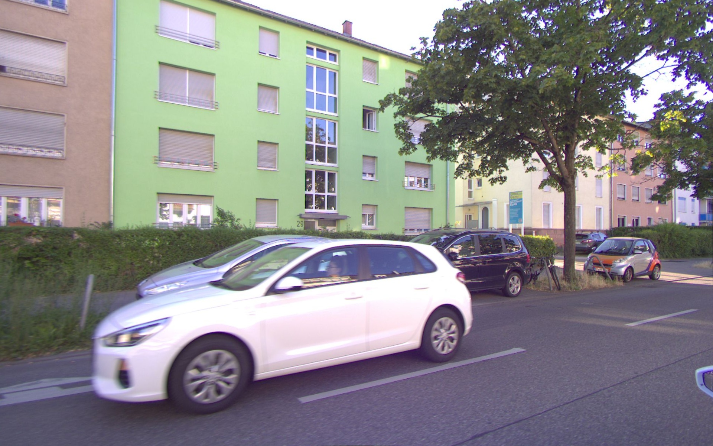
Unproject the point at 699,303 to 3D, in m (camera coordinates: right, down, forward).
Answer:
(7.66, 1.68, 8.22)

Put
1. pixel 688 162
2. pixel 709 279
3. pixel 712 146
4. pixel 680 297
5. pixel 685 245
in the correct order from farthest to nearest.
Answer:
1. pixel 685 245
2. pixel 688 162
3. pixel 712 146
4. pixel 709 279
5. pixel 680 297

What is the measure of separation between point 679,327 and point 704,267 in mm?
16408

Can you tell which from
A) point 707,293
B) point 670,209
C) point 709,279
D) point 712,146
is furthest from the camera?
point 670,209

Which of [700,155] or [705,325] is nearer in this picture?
[705,325]

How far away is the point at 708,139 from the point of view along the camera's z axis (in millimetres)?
19111

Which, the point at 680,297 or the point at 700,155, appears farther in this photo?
the point at 700,155

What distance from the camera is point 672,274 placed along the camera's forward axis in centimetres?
1493

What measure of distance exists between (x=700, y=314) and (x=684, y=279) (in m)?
8.45

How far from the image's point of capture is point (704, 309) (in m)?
7.52

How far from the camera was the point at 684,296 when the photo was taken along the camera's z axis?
9.29 m

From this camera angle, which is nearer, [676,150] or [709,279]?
[709,279]

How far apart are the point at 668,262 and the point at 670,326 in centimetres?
1811

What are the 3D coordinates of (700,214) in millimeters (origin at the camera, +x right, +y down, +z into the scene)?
(42403, -1363, 45488)

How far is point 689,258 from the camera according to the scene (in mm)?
23069

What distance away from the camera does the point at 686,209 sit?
148 feet

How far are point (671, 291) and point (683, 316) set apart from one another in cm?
429

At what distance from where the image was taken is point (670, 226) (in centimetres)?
2482

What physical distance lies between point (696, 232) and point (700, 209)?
28.1m

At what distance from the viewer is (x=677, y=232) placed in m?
25.4

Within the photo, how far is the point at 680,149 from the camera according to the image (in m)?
19.2

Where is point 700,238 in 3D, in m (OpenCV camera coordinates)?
(25.57, 0.92, 27.41)

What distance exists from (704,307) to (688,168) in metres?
16.6
